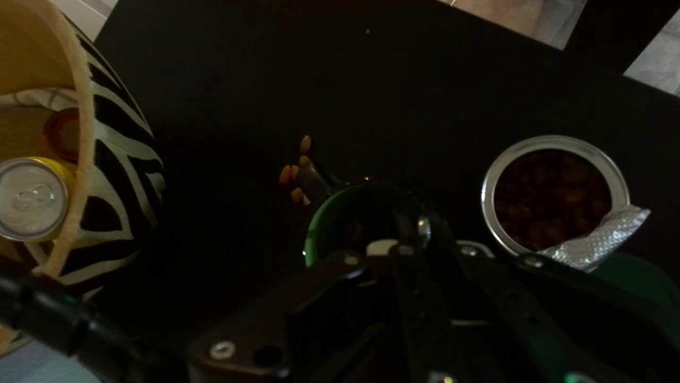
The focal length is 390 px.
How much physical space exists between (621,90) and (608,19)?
31.8cm

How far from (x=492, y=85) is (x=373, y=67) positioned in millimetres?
110

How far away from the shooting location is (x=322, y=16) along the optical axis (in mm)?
398

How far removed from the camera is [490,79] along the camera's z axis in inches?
13.28

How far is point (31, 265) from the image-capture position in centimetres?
36.5

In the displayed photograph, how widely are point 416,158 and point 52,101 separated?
1.198 feet

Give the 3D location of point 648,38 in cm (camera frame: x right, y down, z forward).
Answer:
(42.2, -21.3, 53.7)

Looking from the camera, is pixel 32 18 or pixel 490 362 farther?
pixel 32 18

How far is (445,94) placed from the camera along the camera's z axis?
34.7 cm

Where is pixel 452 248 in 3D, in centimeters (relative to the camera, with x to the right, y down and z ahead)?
(3.7, 1.8, 13.0)

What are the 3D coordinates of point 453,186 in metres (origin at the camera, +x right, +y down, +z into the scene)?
(0.095, -0.006, 0.334)

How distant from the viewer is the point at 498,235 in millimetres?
260

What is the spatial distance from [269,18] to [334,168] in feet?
0.606

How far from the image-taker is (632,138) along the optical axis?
0.980 ft

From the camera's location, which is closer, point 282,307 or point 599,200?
point 282,307

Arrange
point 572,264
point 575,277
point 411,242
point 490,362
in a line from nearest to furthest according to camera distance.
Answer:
point 490,362 → point 575,277 → point 411,242 → point 572,264

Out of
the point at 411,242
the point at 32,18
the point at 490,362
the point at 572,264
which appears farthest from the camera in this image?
the point at 32,18

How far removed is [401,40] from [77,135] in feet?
0.943

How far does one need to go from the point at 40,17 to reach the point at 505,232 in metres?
0.375

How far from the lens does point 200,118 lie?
0.427m

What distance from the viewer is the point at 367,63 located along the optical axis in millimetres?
375

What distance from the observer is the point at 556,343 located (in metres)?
0.078

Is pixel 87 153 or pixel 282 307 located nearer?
pixel 282 307
